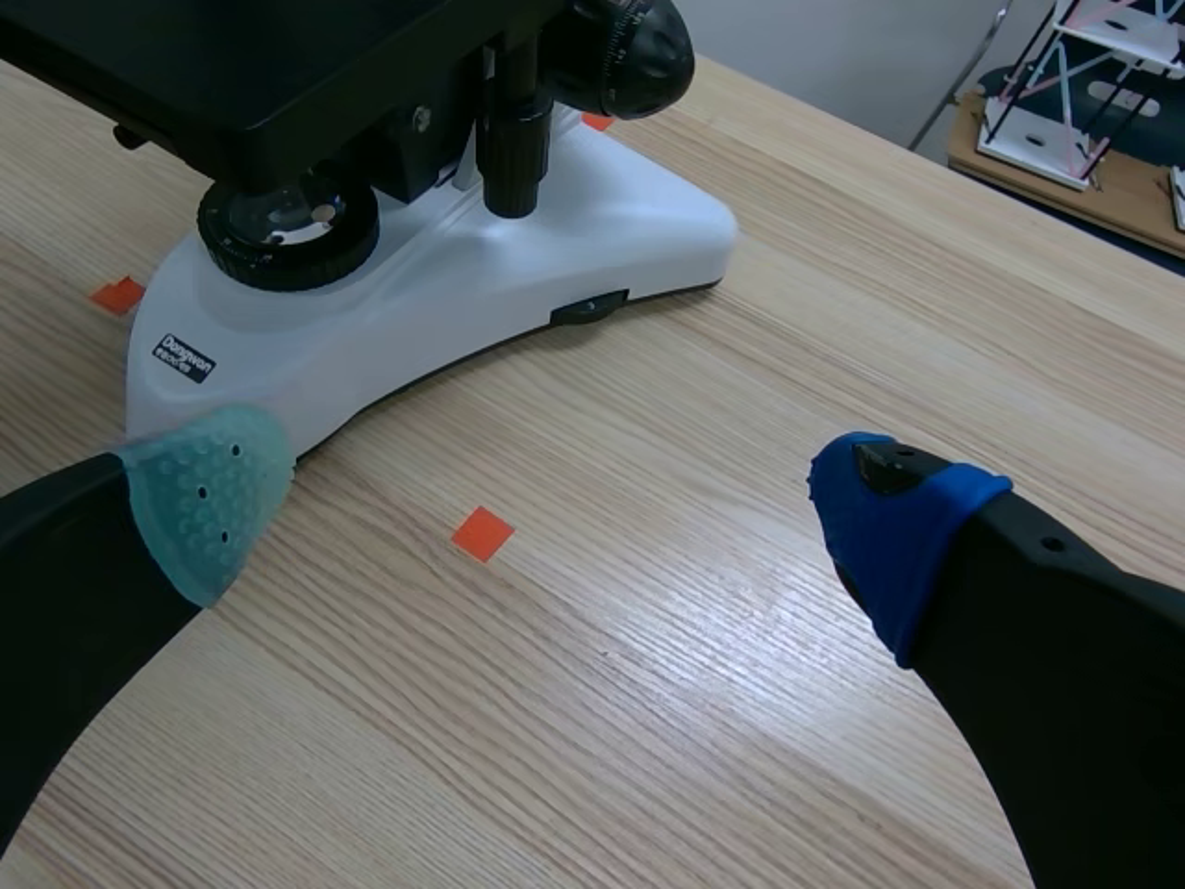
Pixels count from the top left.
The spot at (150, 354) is 55 mm above the work surface.
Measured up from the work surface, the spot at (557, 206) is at 60 mm.
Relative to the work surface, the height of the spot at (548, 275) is 48 mm.
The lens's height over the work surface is 286 mm.
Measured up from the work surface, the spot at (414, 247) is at 73 mm.
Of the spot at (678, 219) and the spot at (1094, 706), the spot at (678, 219) is lower.
